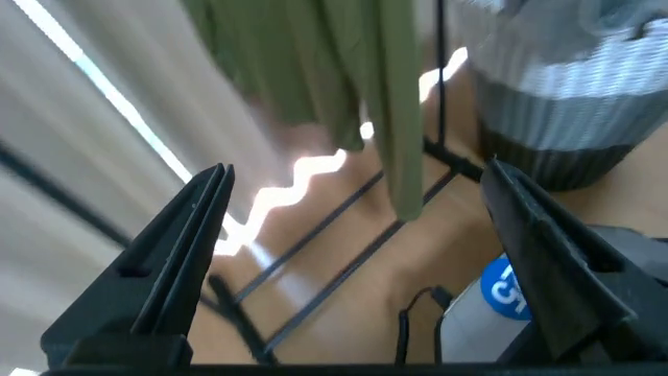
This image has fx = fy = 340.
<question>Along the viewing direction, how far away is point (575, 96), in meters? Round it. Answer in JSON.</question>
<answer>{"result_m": 0.64}</answer>
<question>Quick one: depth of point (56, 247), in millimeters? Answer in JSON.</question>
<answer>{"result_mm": 664}</answer>
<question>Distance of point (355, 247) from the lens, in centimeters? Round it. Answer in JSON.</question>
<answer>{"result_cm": 90}</answer>
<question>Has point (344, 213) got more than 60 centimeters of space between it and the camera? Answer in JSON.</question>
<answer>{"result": true}</answer>
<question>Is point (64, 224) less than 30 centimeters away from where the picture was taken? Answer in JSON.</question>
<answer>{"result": false}</answer>
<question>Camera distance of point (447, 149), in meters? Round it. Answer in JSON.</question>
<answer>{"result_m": 0.98}</answer>
